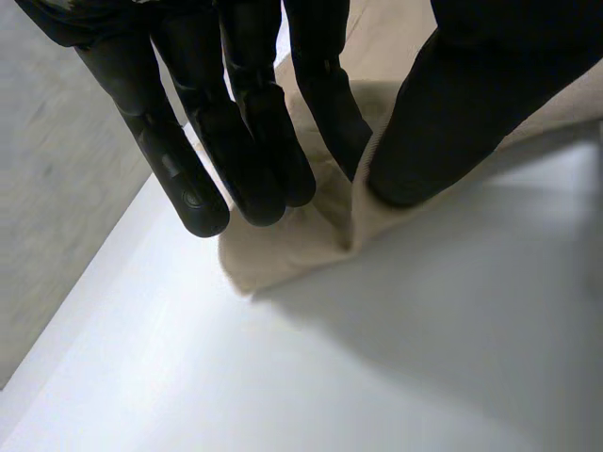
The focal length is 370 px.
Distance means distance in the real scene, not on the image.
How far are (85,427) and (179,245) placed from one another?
13.5 cm

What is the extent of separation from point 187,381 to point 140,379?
5.4 centimetres

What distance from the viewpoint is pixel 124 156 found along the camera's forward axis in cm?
49.2

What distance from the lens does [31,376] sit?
0.394 meters

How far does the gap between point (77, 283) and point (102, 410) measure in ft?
0.960

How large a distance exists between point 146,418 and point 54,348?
266mm

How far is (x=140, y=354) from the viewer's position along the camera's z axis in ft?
0.770

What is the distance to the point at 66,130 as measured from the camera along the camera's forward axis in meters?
0.451

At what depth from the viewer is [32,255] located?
0.453 m

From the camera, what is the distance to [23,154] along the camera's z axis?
43.2cm

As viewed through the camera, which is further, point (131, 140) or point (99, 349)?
point (131, 140)

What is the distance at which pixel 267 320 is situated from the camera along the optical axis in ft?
0.574

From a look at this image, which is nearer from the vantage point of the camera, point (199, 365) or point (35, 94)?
point (199, 365)

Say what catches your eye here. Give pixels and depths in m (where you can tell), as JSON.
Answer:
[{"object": "table", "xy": [395, 358]}, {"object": "grey wall", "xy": [57, 152], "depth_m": 0.450}]

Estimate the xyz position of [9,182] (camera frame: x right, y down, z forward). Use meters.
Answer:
(-0.343, -0.055, 0.429)

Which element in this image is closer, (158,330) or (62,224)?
(158,330)

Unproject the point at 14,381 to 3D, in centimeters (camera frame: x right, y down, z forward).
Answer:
(-33.9, 18.0, 43.2)

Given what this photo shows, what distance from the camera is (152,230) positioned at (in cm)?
36.8
